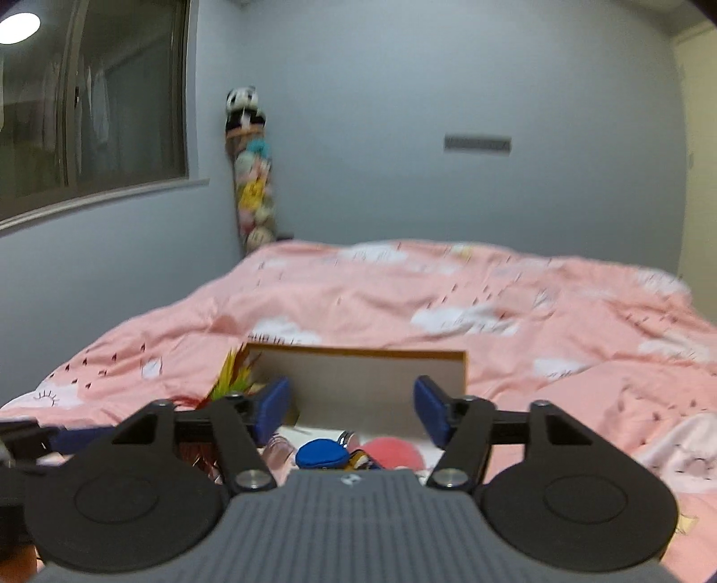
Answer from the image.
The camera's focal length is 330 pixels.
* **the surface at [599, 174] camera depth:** 1.642 metres
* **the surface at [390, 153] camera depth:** 2.019 metres
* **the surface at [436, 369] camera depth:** 0.378 metres
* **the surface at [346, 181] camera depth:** 2.154 metres
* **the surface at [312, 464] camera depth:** 0.262 metres
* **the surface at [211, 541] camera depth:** 0.037 metres
